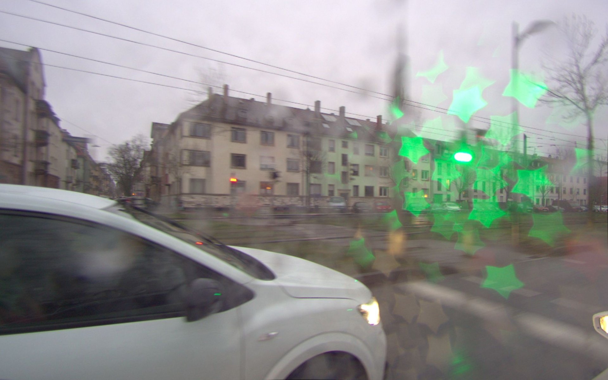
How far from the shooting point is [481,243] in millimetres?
9849

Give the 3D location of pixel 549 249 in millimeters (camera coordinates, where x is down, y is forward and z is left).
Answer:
(1515, 8666, -6766)

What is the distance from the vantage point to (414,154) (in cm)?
5459

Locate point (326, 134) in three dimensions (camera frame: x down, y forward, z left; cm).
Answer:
(-804, 4476, -293)

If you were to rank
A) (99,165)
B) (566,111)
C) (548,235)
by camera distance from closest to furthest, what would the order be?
(548,235), (99,165), (566,111)

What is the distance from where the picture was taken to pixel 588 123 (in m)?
13.4

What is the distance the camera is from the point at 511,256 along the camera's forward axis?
7.75 meters

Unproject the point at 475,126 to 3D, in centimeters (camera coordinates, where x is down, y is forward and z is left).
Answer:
(-157, 780, -423)

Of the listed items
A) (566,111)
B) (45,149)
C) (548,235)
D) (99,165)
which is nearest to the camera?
(548,235)

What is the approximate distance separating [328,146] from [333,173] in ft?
12.6

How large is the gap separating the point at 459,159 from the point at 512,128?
286cm

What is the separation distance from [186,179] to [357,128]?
2727 cm

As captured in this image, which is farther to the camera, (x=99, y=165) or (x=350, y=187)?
(x=350, y=187)

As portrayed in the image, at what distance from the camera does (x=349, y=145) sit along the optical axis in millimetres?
46967

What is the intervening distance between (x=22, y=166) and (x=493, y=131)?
1881 inches

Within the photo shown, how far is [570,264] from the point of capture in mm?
7183

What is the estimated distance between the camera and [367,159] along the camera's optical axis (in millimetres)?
48868

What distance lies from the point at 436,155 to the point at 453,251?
53837 millimetres

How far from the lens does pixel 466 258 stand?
7650mm

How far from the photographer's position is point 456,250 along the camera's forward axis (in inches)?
329

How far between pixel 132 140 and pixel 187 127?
232 inches

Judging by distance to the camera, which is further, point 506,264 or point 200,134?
point 200,134

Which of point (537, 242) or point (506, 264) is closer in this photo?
point (506, 264)
